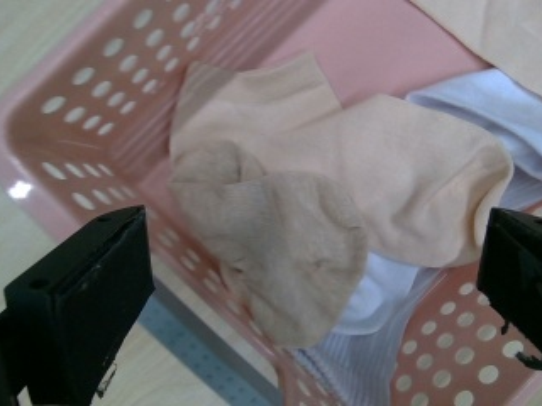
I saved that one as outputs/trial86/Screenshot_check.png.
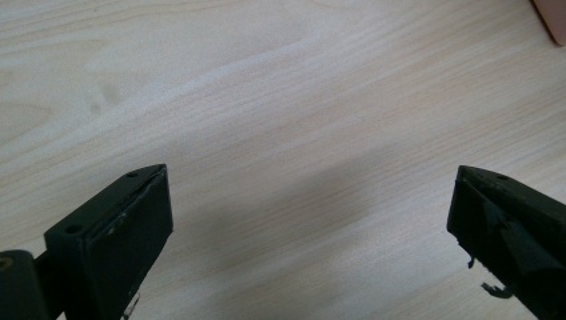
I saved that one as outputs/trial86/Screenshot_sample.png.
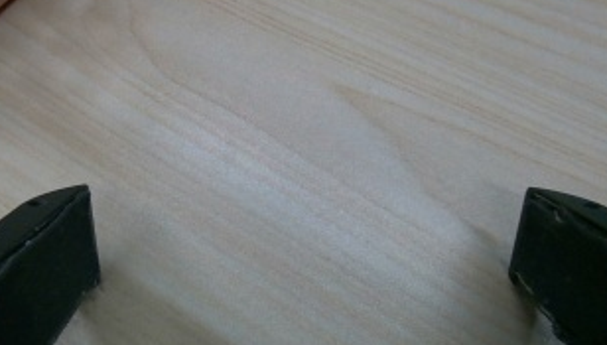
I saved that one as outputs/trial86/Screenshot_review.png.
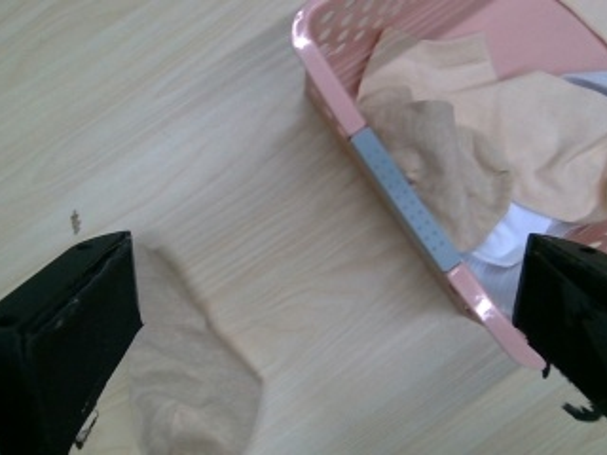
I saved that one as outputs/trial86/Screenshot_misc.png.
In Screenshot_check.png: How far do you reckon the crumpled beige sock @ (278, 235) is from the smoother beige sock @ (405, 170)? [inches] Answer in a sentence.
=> My estimate is 3.1 in.
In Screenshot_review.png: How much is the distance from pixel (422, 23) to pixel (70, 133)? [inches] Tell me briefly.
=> Looks like 5.0 in.
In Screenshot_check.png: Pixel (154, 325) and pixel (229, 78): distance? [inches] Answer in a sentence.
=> I'd say 5.1 in.
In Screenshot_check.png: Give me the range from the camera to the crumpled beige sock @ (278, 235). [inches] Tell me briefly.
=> Around 6.4 in.
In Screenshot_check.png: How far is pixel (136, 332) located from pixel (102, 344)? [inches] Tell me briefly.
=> Best guess: 6.0 in.
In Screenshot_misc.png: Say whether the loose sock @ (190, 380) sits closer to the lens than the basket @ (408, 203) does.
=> no
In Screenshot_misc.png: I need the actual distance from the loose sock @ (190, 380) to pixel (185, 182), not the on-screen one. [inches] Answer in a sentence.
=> I'd say 5.2 in.
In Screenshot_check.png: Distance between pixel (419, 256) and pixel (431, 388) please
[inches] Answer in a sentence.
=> It comes to 2.5 in.
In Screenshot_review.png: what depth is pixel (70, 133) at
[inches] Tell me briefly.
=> Estimated at 5.3 in.
